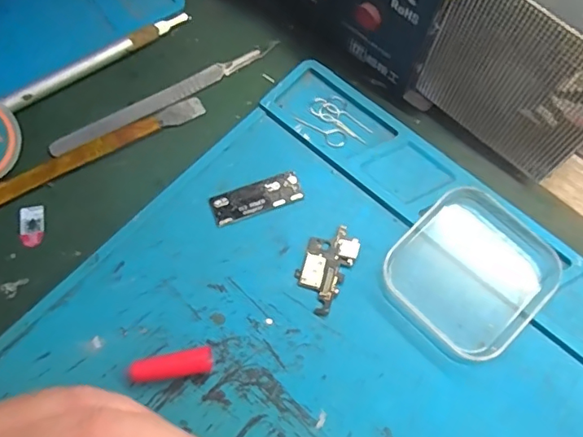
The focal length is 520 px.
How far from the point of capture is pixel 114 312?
0.758 feet

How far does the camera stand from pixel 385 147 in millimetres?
260

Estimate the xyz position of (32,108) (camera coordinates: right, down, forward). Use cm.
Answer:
(-13.1, -5.6, 26.8)

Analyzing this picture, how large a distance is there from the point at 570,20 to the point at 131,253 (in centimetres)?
20.3

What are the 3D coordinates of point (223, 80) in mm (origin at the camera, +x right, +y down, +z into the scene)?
(-36, -73, 278)

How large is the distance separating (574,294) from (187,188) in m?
0.187

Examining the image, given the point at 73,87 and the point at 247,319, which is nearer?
the point at 247,319

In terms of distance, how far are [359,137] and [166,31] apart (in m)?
0.122

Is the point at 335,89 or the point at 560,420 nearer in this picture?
the point at 560,420

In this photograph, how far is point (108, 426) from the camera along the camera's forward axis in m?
0.156

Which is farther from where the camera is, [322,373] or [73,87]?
[73,87]

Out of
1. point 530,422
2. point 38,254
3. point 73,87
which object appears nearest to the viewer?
point 530,422

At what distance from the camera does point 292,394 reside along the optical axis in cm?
21.9

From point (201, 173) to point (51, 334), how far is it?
0.321 ft

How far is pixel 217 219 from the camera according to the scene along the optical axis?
24.7cm

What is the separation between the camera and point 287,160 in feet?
0.846

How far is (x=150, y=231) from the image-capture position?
0.244 meters

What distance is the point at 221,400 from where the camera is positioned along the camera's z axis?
0.715ft

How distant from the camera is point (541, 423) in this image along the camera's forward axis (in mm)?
211

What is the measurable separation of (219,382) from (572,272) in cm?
16.7

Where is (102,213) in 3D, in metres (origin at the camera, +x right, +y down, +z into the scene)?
(-0.090, -0.002, 0.249)

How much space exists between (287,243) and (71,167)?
11.3cm

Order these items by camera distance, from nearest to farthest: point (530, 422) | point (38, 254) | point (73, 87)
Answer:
point (530, 422) → point (38, 254) → point (73, 87)
